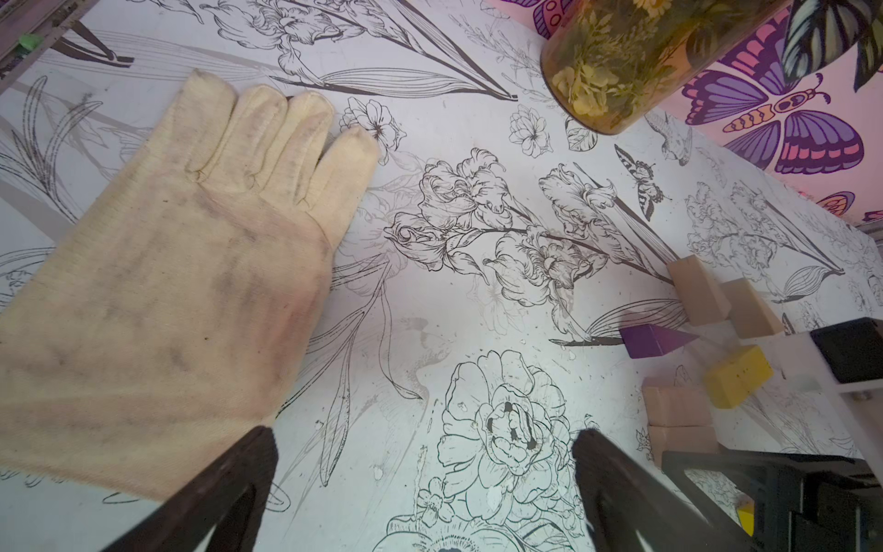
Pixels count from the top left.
Q1. Guess how far the beige glove at [167, 296] is from the lens. Round it.
A1. 0.17 m

Q2. Exercise: find the lateral displacement from the fingertips to the beige glove at [167, 296]. Round it.
A2. 0.14 m to the left

